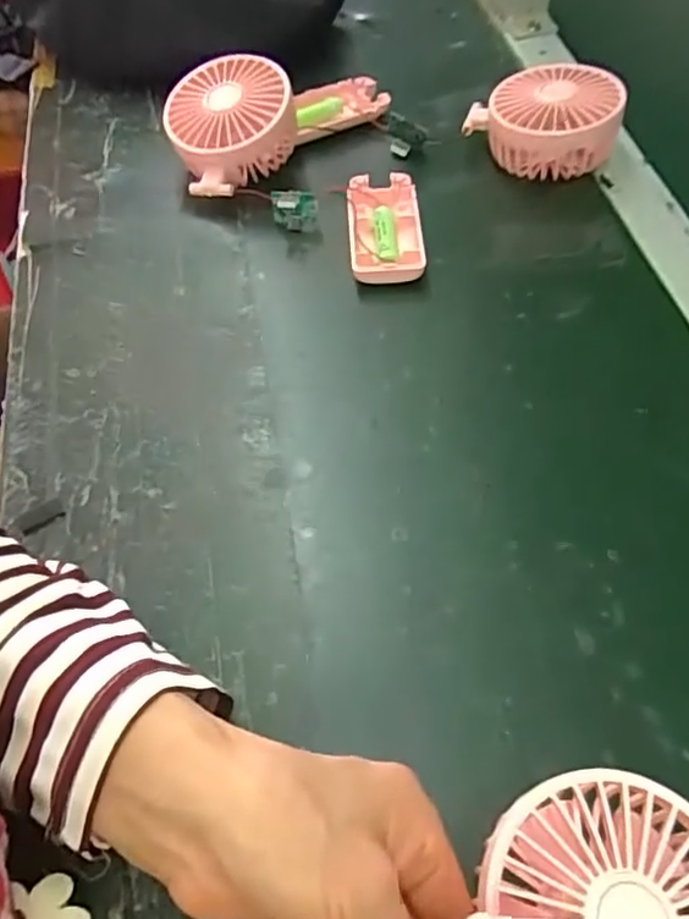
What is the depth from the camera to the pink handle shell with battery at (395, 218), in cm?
45.1
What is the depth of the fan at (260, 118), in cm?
49.6
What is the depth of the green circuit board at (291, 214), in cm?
45.9
